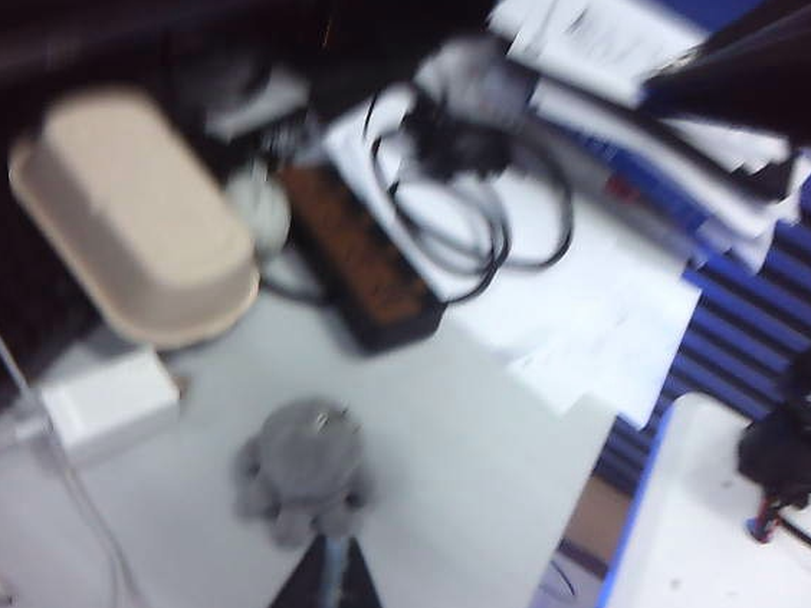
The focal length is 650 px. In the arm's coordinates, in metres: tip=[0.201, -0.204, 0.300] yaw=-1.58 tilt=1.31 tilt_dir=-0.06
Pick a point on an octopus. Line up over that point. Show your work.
Octopus: at (304, 467)
Where the gripper would land: below the picture
Gap right in the picture ≈ 0.004 m
Gap up in the picture ≈ 0.154 m
Picture right, in the arm's axes = (cos(yaw), sin(yaw)) = (cos(-1.58), sin(-1.58)) = (-0.009, -1.000)
Picture up, in the arm's axes = (-sin(yaw), cos(yaw)) = (1.000, -0.009)
Move = gap right * picture right + gap up * picture up = 0.004 * (-0.009, -1.000) + 0.154 * (1.000, -0.009) = (0.154, -0.005) m
New position = tip + move = (0.201, -0.204) + (0.154, -0.005) = (0.355, -0.209) m
Distance to move = sqrt(0.154^2 + (-0.005)^2) = 0.154 m
Lined up before the move (within 0.02 m)? 0.154 >= 0.02, so no
